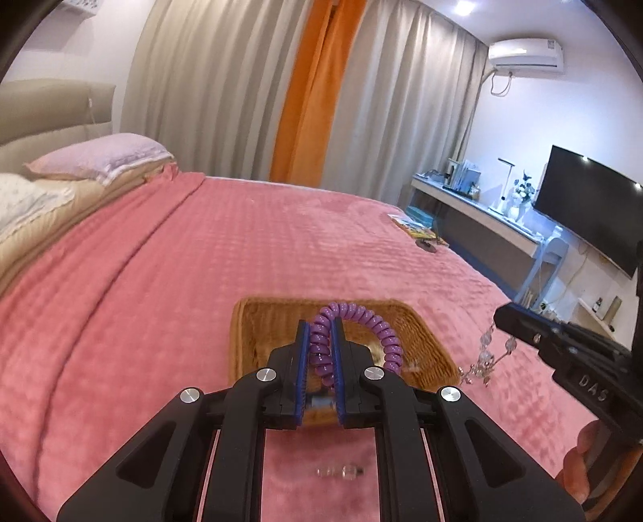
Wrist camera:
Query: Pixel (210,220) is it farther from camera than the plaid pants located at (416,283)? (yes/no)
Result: I can't see the plaid pants here.
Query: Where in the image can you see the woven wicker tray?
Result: (418,333)
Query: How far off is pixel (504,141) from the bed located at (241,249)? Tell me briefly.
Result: Looks like 2300 mm.
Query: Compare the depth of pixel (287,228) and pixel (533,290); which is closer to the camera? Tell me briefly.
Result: Looks like pixel (287,228).
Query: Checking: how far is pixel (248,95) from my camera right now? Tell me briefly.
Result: I'd say 1477 mm.
